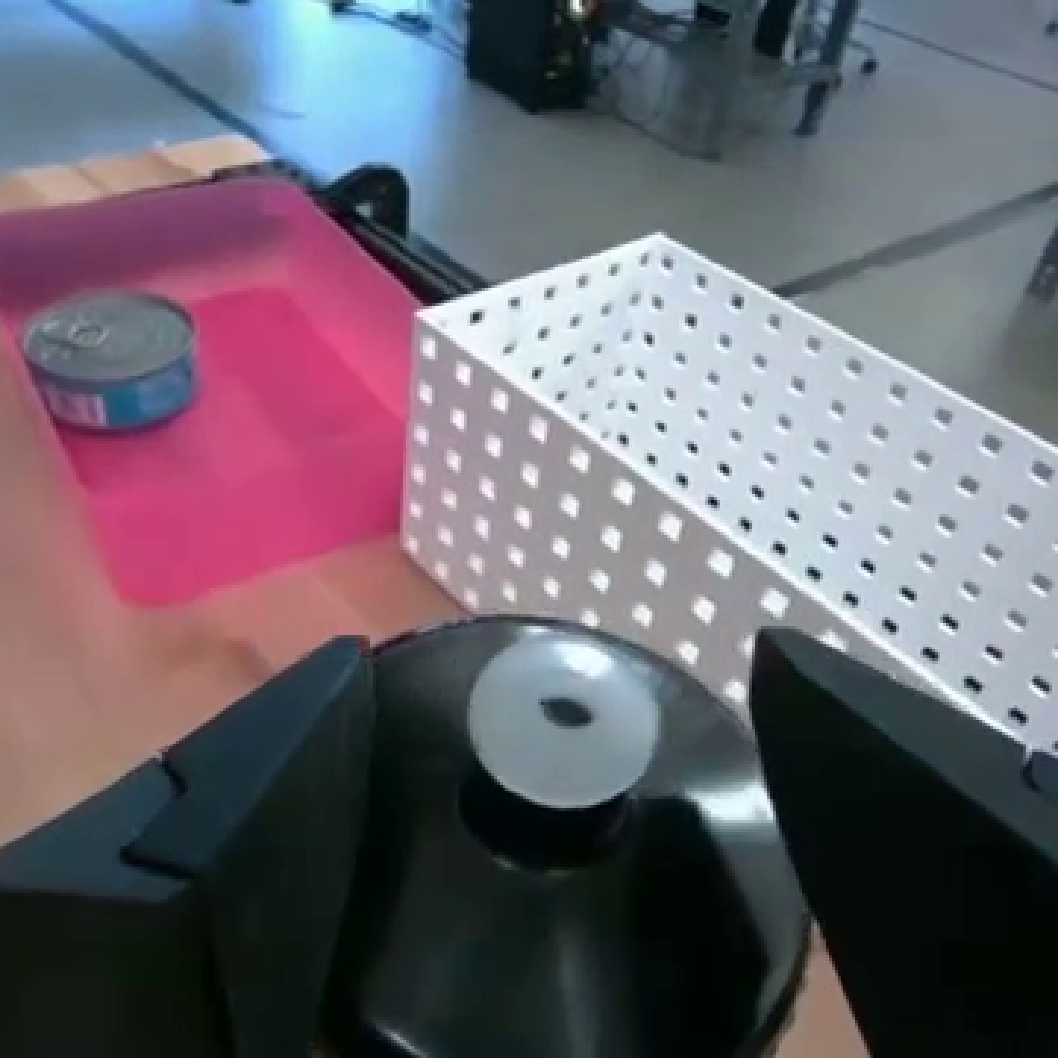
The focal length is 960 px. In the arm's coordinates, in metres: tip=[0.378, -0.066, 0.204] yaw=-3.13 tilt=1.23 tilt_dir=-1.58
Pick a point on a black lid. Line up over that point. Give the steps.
Black lid: at (559, 747)
Going straight down, the gripper lands at: (584, 684)
Gap right in the image ≈ -0.004 m
Gap up in the image ≈ -0.010 m
Image right, in the arm's axes = (cos(yaw), sin(yaw)) = (cos(-3.13), sin(-3.13)) = (-1.000, -0.012)
Image up, in the arm's axes = (-sin(yaw), cos(yaw)) = (0.012, -1.000)
Move = gap right * image right + gap up * image up = -0.004 * (-1.000, -0.012) + (-0.010) * (0.012, -1.000) = (0.004, 0.010) m
Goal = tip + move = (0.378, -0.066) + (0.004, 0.010) = (0.382, -0.056) m
Length of the move = sqrt(0.004^2 + 0.010^2) = 0.011 m
Already lined up (within 0.02 m)? 0.011 < 0.02, so yes
